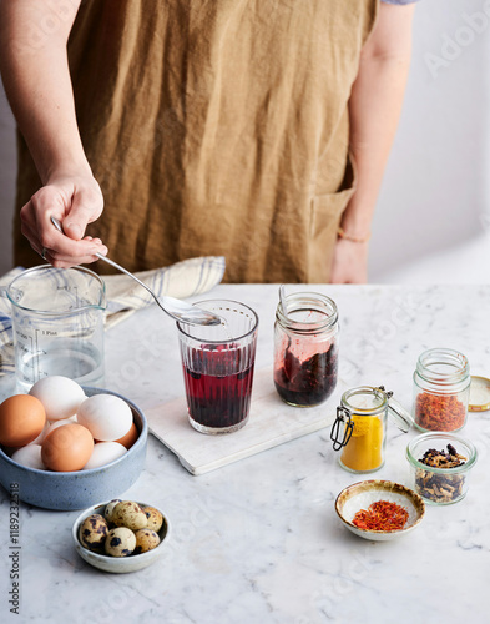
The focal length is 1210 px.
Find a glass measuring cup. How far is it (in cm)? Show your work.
Position in the image: (57, 325)
Edges: (54, 267), (60, 373)
Size in the image = sqrt((60 - 54)**2 + (373 - 267)**2) = 106 px
Actual size ~ 11.1 cm
Distance = focal length * actual size / size in the image = 1210 * 11.1 / 106 = 126.7 cm
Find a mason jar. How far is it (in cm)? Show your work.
Position in the image: (306, 348)
Edges: (303, 406), (308, 292)
Size in the image = sqrt((308 - 303)**2 + (406 - 292)**2) = 114 px
Actual size ~ 11.7 cm
Distance = focal length * actual size / size in the image = 1210 * 11.7 / 114 = 124.2 cm
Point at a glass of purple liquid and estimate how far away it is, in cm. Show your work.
Position in the image: (220, 367)
Edges: (213, 432), (225, 300)
Size in the image = sqrt((225 - 213)**2 + (432 - 300)**2) = 133 px
Actual size ~ 13.2 cm
Distance = focal length * actual size / size in the image = 1210 * 13.2 / 133 = 120.1 cm
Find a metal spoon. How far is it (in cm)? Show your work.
Position in the image: (162, 300)
Edges: (51, 222), (220, 323)
Size in the image = sqrt((220 - 51)**2 + (323 - 222)**2) = 197 px
Actual size ~ 20.8 cm
Distance = focal length * actual size / size in the image = 1210 * 20.8 / 197 = 127.8 cm
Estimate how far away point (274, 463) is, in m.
1.185
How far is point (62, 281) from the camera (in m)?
1.328
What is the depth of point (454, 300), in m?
1.476
